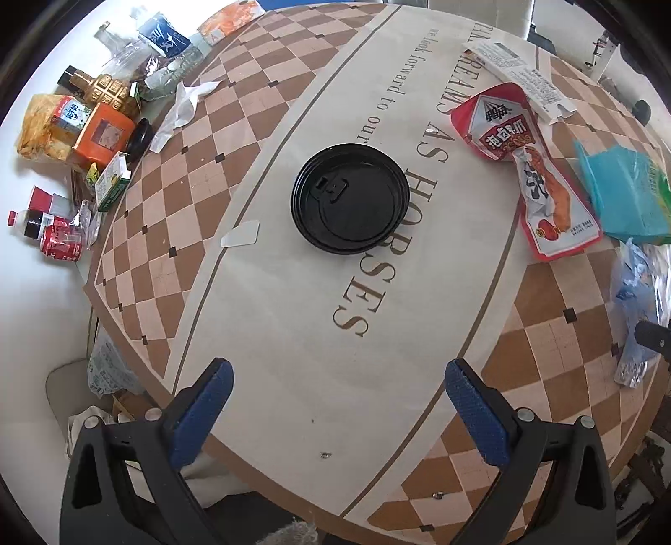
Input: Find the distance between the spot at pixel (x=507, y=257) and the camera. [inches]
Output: It's 6.9 in away.
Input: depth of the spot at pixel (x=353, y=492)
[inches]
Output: 7.2 in or so.
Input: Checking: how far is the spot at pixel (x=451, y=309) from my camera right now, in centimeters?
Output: Its depth is about 18.4 cm.
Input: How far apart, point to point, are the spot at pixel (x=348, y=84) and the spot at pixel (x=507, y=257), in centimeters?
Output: Close to 24.5 cm.
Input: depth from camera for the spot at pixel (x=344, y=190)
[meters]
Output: The depth is 0.203 m.
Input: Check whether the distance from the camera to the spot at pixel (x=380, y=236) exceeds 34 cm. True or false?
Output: False
